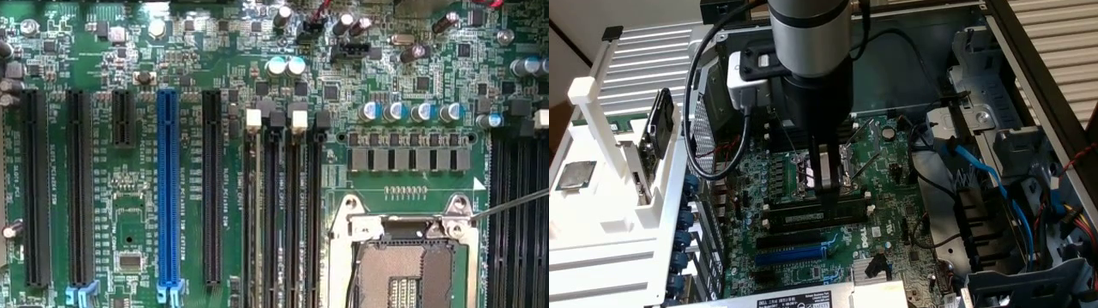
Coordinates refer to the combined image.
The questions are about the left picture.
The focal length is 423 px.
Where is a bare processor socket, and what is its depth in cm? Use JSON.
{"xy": [406, 290], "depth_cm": 21.2}
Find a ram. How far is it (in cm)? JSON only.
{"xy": [258, 242], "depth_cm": 20.6}
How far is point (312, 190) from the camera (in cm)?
20.5
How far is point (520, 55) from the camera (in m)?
0.211
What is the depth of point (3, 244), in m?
0.196
